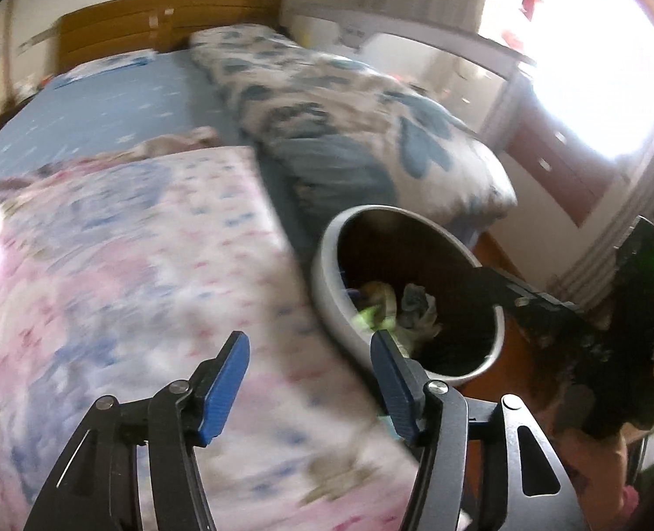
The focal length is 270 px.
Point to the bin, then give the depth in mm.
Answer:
(321,277), 213 mm

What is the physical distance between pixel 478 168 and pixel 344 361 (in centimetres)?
47.2

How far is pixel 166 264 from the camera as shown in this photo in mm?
201

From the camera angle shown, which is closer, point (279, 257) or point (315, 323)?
point (315, 323)

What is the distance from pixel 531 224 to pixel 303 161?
145.2cm

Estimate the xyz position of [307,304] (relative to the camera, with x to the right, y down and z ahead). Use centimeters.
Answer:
(-1.5, 3.1, 21.5)

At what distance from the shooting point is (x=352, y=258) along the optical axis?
0.31 m

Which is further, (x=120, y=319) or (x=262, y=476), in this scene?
(x=120, y=319)

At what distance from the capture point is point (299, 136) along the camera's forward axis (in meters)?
0.38

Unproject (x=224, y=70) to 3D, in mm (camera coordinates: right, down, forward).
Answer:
(-345, -692, 721)

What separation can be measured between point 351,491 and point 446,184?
1.406 feet

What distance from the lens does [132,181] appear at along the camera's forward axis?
25.4 cm

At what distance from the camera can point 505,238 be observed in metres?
1.37

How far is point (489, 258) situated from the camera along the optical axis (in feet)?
4.56

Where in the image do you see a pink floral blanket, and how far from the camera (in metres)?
[145, 264], 0.195 metres

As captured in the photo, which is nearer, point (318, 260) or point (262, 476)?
point (262, 476)

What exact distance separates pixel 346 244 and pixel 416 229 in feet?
0.32

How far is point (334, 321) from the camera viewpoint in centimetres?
19.8

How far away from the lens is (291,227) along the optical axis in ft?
1.25

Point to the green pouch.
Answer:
[370, 316]
